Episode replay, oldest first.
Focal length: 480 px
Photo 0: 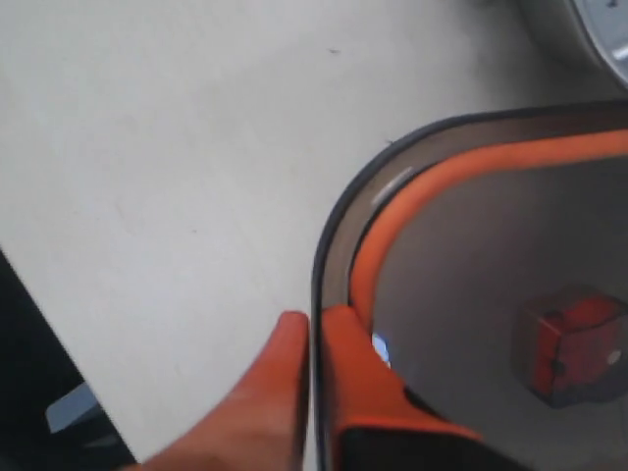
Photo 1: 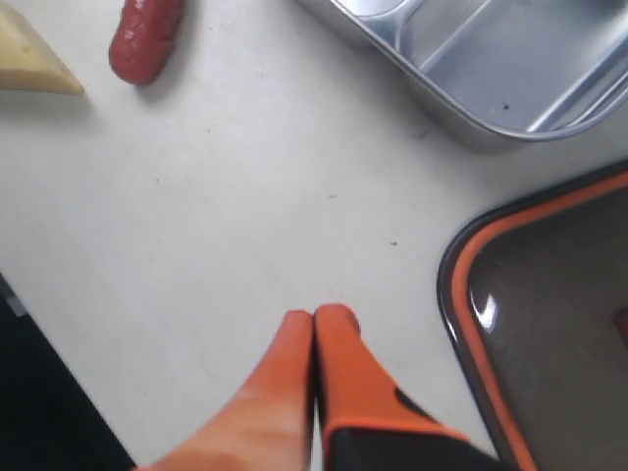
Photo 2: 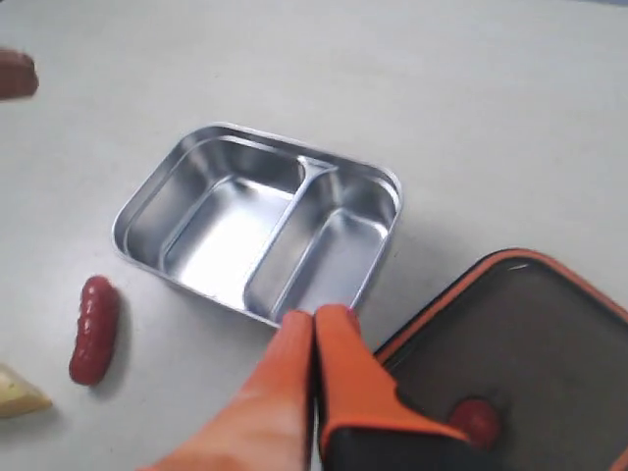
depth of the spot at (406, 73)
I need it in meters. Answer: Roughly 0.528 metres.
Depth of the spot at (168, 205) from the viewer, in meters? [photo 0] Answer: About 0.201 metres.
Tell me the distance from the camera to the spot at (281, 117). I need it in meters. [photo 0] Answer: It's about 0.190 metres away.
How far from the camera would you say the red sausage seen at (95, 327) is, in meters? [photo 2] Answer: Estimated at 0.393 metres.
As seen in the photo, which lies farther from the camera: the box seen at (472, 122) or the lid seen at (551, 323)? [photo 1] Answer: The lid is farther.
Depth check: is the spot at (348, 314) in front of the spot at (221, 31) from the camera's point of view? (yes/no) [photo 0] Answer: yes
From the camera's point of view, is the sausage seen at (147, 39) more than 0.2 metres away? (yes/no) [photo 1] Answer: yes
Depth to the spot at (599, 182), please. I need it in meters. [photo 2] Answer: I'd say 0.409 metres.
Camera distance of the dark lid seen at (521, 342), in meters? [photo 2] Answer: Looks like 0.345 metres.
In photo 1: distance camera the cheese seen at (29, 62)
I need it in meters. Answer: Looks like 0.254 metres.
